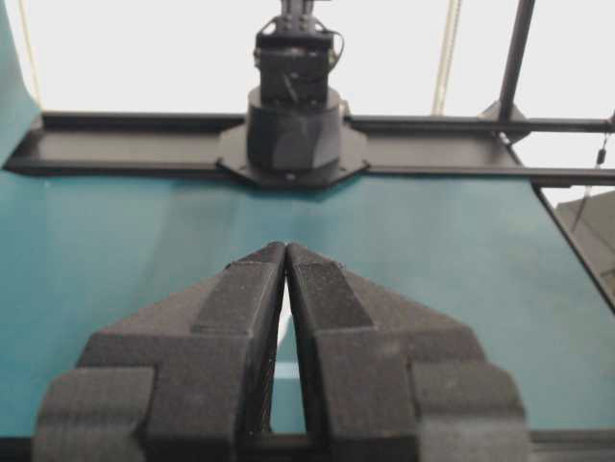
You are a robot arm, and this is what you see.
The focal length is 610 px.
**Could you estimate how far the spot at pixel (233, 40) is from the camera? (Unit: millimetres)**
1402 millimetres

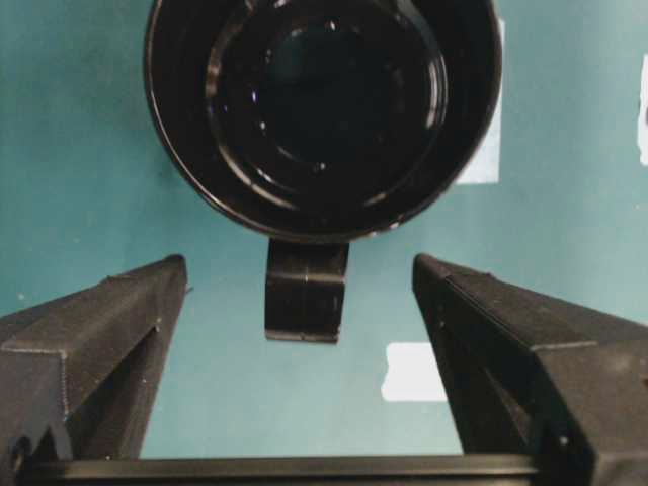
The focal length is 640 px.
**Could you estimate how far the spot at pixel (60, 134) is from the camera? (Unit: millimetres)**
201 millimetres

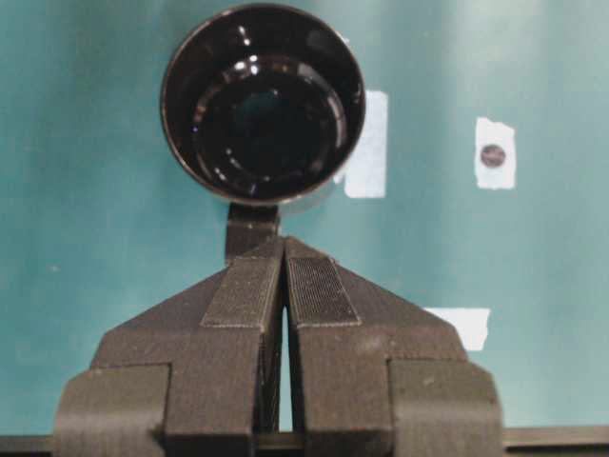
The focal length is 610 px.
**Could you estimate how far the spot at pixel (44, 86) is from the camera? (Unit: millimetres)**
284 millimetres

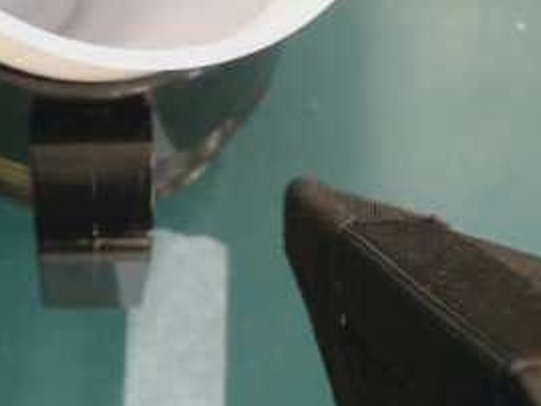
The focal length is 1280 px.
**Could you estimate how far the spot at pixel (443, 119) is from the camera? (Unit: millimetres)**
254 millimetres

